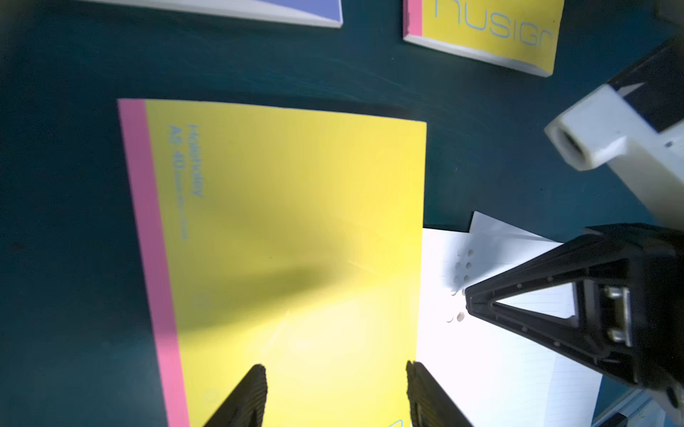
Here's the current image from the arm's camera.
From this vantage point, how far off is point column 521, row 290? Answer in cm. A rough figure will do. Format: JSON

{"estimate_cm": 15}

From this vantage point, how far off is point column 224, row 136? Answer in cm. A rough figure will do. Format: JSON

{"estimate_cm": 10}

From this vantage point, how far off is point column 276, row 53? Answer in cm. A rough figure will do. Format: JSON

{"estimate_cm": 12}

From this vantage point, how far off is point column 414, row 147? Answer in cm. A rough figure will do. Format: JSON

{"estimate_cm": 14}

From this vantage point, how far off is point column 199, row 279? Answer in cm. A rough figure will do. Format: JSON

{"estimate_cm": 11}

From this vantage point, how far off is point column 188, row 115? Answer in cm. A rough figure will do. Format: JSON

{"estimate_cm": 10}

